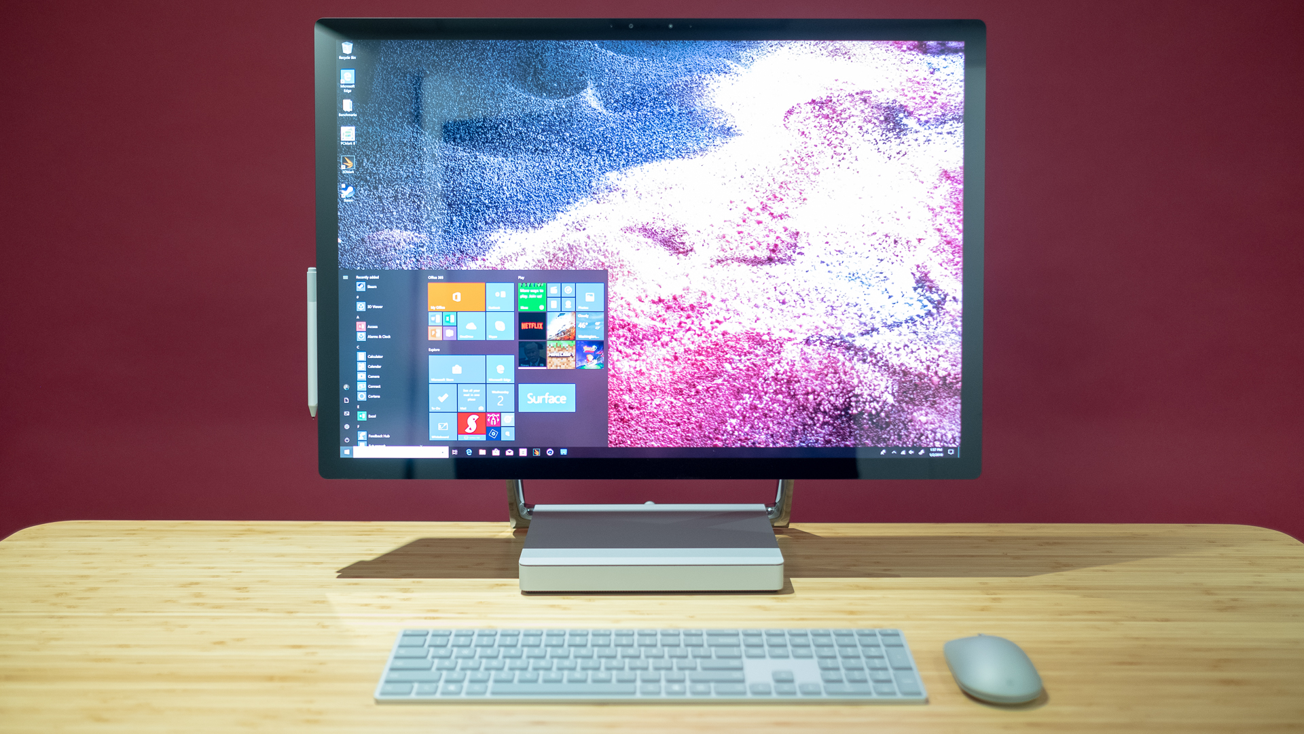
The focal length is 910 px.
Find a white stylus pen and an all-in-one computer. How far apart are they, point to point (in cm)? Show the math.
White stylus pen: pixel (312, 341), depth ≈ 88.9 cm
All-in-one computer: pixel (650, 269), depth ≈ 88.1 cm
Difference in the image plane ≈ 33.7 cm
Depth difference = 88.9 − 88.1 = 0.8 cm
Total distance = √(difference in the image plane² + depth difference²) = √(33.7² + 0.8²) = 33.7 cm
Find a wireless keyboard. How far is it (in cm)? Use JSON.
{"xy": [650, 665], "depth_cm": 70.7}
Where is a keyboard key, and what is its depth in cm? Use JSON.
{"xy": [562, 688], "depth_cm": 68.5}
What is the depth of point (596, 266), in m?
0.881
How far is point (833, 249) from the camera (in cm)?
88.0
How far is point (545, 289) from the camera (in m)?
0.882
